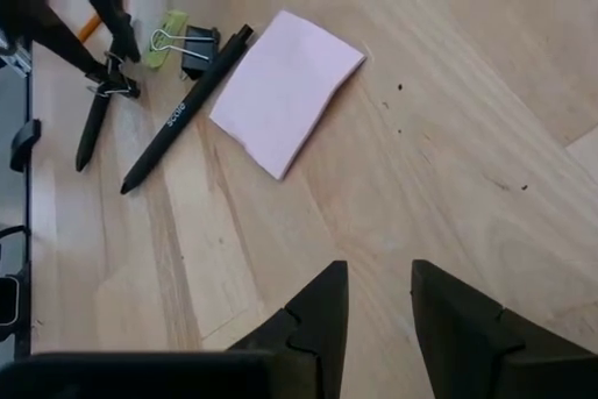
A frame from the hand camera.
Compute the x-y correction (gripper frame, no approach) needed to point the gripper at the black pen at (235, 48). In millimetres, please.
left 76 mm, up 69 mm

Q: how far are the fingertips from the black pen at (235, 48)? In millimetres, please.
188 mm

